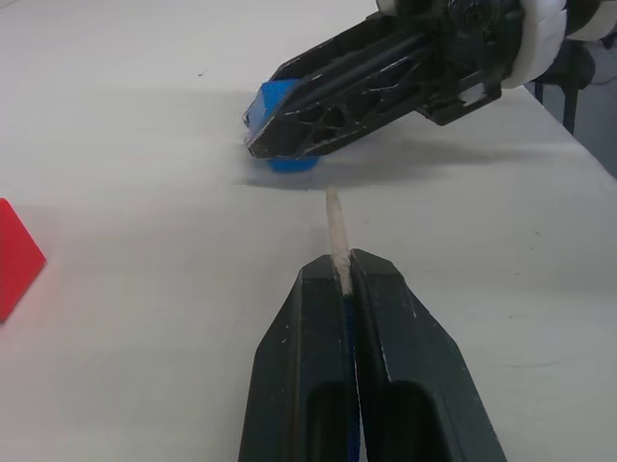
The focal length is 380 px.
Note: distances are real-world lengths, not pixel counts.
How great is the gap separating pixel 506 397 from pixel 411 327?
0.045m

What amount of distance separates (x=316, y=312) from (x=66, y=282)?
0.096 meters

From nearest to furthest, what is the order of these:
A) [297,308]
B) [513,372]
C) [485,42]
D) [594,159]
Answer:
1. [297,308]
2. [513,372]
3. [485,42]
4. [594,159]

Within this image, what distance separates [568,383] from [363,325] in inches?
2.46

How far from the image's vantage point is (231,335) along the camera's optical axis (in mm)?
105

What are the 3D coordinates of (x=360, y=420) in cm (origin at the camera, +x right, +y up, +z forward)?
(0.9, -3.4, 6.7)

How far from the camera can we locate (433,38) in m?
0.125

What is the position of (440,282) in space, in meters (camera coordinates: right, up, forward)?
(0.040, -0.016, 0.115)

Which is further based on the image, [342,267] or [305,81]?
[305,81]

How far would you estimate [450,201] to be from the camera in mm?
144

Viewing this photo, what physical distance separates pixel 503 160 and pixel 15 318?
0.190 meters

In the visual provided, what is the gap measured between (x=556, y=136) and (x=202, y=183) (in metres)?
0.166

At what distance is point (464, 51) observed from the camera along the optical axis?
0.126 m

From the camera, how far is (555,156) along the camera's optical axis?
0.552 ft

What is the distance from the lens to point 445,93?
0.445ft

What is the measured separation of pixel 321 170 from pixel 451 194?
0.052m

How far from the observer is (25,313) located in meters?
0.115

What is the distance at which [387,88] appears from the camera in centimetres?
12.9

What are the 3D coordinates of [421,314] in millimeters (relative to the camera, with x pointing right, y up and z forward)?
(21, -16, 70)

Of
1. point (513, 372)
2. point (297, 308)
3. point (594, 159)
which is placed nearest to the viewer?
point (297, 308)

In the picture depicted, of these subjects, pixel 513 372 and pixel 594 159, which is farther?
pixel 594 159

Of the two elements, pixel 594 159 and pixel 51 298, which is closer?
pixel 51 298

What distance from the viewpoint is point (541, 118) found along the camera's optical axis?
191 millimetres
